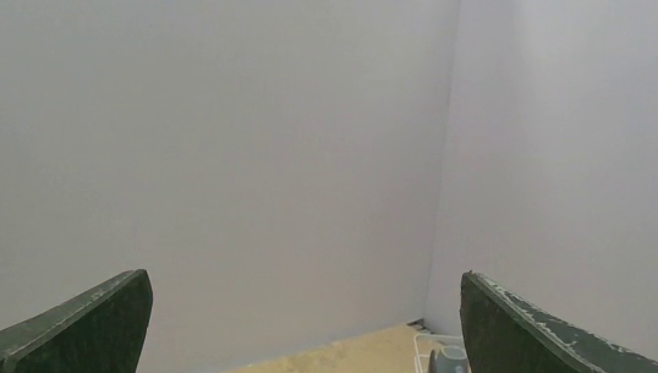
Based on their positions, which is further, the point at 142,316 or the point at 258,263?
the point at 258,263

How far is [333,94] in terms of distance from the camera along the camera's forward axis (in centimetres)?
102.9

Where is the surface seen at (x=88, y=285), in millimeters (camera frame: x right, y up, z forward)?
(-384, -158, 836)

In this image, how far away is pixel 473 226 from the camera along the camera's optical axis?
1.162m

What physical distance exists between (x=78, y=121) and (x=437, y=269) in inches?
33.37

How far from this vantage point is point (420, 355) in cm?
105.4

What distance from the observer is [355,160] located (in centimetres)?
109.0

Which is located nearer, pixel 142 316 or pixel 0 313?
pixel 142 316

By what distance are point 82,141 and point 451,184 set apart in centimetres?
77.8

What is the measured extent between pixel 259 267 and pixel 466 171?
0.503 metres

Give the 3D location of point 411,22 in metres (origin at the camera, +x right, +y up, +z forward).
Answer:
(0.172, 0.342, 1.107)

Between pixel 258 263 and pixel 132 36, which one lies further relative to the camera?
pixel 258 263

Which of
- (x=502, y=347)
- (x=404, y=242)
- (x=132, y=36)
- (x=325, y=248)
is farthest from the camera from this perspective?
(x=404, y=242)

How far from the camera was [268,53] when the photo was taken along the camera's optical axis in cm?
93.7

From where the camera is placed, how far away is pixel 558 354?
8.7 cm

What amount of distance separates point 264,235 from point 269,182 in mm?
101

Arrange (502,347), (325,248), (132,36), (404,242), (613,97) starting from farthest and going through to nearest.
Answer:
1. (404,242)
2. (325,248)
3. (613,97)
4. (132,36)
5. (502,347)

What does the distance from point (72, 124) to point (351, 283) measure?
0.639 meters

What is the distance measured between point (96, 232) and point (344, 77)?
1.744 feet

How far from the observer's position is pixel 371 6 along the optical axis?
1040mm

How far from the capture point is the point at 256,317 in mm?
1025

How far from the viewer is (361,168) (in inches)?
43.39

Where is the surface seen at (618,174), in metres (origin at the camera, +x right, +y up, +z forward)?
(0.492, 0.021, 0.893)
